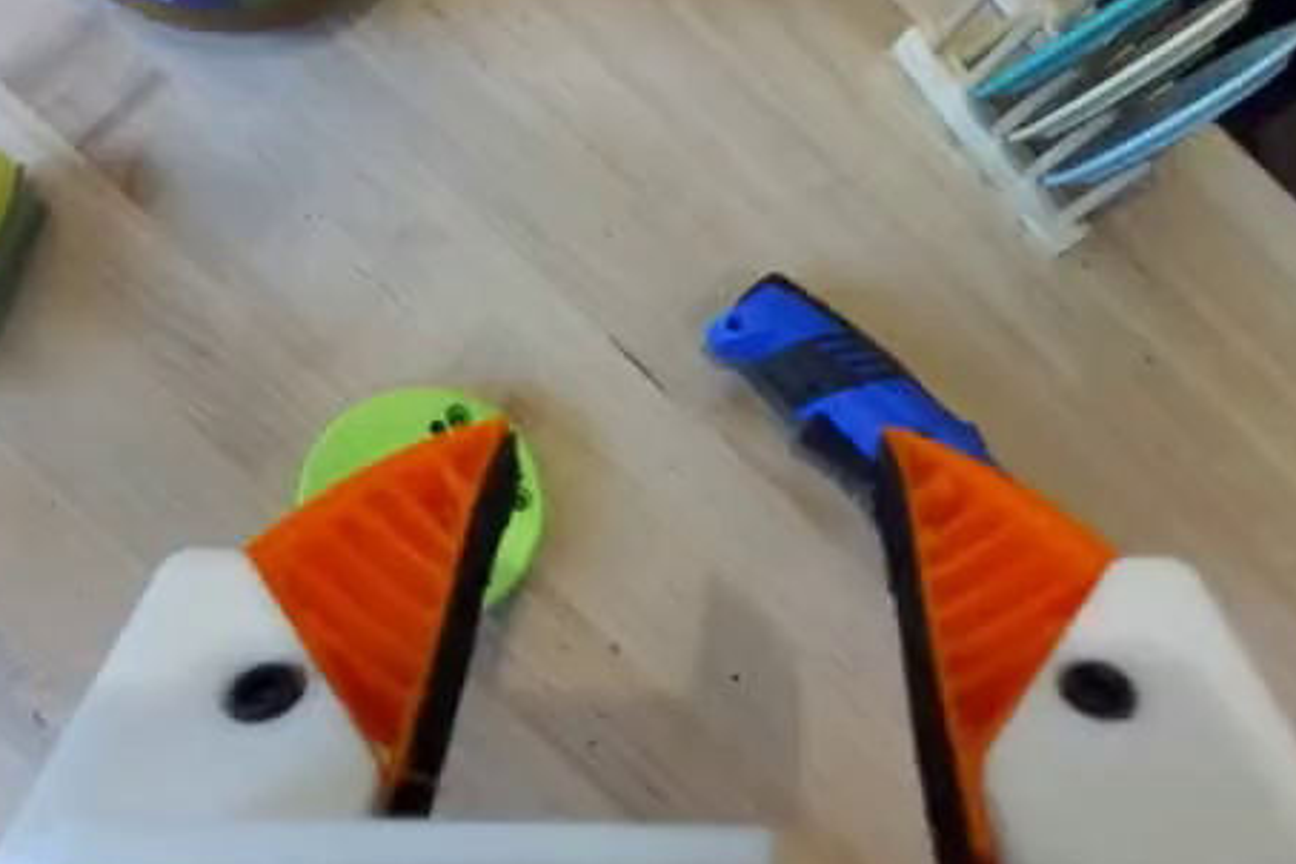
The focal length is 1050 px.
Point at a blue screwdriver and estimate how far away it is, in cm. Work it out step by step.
Location: (833, 384)
Edges: (805, 445), (886, 352)
Size in the image = √((886 − 805)² + (445 − 352)²) = 123 px
Physical size ≈ 4.9 cm
Distance from the camera = focal length × physical size ÷ size in the image = 1050 × 4.9 ÷ 123 = 41.8 cm
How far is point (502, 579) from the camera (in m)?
0.379
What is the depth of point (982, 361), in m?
0.472
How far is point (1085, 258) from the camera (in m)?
0.499
